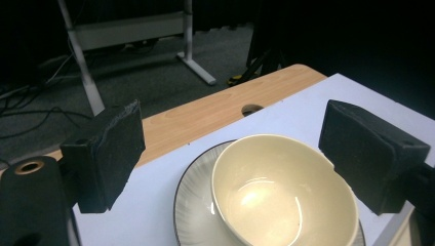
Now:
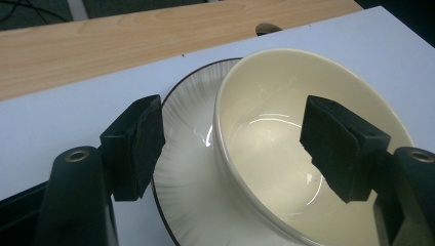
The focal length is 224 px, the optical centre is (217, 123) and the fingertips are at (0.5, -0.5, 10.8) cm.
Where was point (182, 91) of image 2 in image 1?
[190, 172]
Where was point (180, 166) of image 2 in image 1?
[195, 228]
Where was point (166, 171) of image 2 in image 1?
[186, 232]
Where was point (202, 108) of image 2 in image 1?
[207, 182]
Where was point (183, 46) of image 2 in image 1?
[188, 135]
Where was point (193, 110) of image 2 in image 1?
[200, 184]
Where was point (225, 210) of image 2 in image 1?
out of view
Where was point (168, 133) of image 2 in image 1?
[184, 204]
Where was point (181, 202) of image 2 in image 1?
out of view
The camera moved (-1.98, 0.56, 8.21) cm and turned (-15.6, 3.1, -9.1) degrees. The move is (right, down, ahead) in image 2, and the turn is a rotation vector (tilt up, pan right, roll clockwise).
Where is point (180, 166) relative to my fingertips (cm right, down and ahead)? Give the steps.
Same point in image 1: (195, 228)
Lens distortion: small, but the parallax is too slight for a reliable depth
Depth by eye ≈ 15.6 cm
Right of the camera = (x − centre x) × depth / focal length = (180 − 217) × 15.6 / 224 = -2.6 cm
Down from the camera = (y − centre y) × depth / focal length = (166 − 123) × 15.6 / 224 = 3.0 cm
Offset = (right, down, depth) − fingertips = (-2.6, 3.0, 15.6) − (0.5, -0.5, 10.8) = (-3.1, 3.5, 4.8) cm
Would the fingertips close on that exact spot? no
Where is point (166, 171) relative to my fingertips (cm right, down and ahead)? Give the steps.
Same point in image 1: (186, 232)
Lens distortion: small, but the parallax is too slight for a reliable depth
Depth by eye ≈ 14.3 cm
Right of the camera = (x − centre x) × depth / focal length = (166 − 217) × 14.3 / 224 = -3.3 cm
Down from the camera = (y − centre y) × depth / focal length = (171 − 123) × 14.3 / 224 = 3.1 cm
Offset = (right, down, depth) − fingertips = (-3.3, 3.1, 14.3) − (0.5, -0.5, 10.8) = (-3.8, 3.6, 3.5) cm
Would the fingertips close on that exact spot? no
